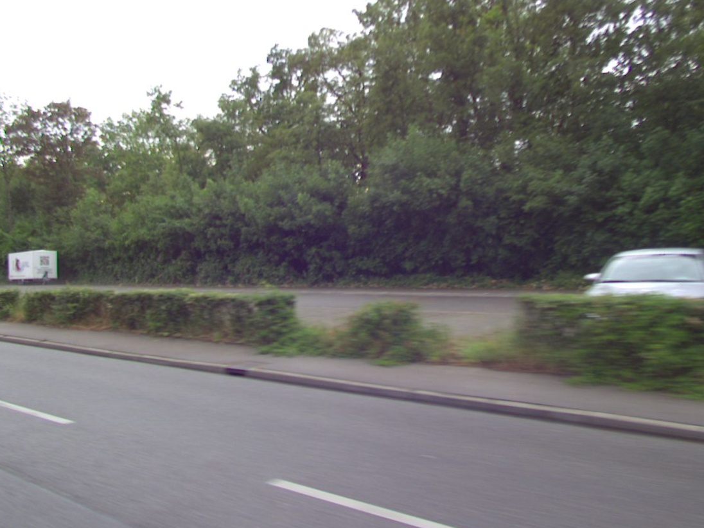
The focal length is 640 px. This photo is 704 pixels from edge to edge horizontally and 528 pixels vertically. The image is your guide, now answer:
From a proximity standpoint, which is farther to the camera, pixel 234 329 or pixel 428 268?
pixel 428 268

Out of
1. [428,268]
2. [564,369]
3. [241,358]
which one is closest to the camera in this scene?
[564,369]

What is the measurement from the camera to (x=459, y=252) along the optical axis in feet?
94.5

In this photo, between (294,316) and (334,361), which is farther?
(294,316)

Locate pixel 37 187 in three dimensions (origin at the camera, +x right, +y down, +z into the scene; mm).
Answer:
(-30074, -7076, 60081)

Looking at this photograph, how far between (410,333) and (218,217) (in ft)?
97.2

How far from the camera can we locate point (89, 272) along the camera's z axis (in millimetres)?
54891

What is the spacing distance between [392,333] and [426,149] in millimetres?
19947

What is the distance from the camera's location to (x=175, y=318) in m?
13.2

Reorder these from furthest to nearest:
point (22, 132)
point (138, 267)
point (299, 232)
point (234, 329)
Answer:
point (22, 132) > point (138, 267) > point (299, 232) > point (234, 329)

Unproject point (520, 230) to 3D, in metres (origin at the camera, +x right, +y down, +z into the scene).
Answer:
(6.94, -1.32, 26.86)

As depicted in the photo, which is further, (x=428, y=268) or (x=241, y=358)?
(x=428, y=268)

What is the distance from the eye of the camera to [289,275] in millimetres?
35378

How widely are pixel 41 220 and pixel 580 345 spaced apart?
60.4 meters

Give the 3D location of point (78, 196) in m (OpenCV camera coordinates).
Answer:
(-26.97, -6.38, 61.92)

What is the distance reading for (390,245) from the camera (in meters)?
30.9

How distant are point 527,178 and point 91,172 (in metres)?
51.7

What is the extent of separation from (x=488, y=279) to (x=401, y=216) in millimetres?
5043

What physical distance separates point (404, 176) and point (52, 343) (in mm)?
18956

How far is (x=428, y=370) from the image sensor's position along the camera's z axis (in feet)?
28.4

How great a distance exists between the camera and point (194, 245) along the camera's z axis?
39320 millimetres

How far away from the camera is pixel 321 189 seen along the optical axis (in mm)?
32190

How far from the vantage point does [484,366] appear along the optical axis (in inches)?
338
